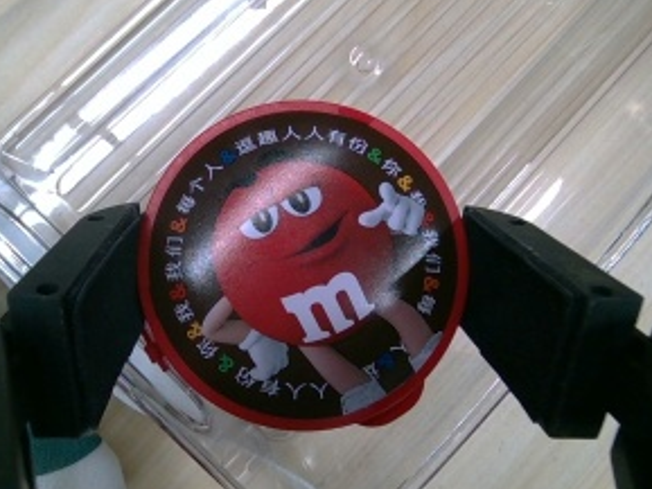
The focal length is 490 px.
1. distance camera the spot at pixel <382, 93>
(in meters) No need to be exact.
0.19 meters
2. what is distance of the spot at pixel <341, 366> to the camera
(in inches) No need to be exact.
3 inches
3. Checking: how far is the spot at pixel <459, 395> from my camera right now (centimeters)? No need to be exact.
19 centimeters
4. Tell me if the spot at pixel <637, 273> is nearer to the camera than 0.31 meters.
yep
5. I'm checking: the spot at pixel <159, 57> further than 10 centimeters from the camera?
yep
